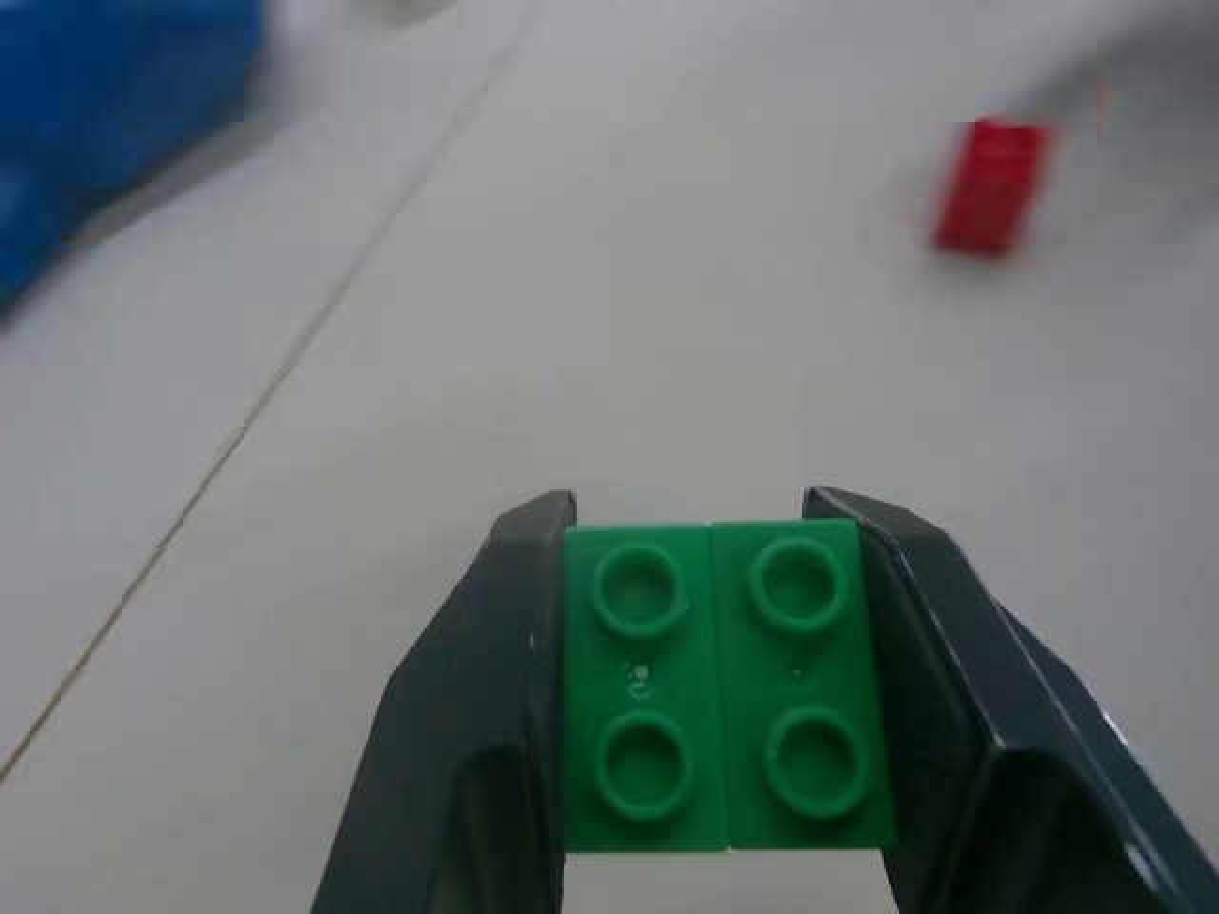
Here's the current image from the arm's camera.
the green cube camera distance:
7.3cm
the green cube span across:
1.5cm
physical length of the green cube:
3.1cm
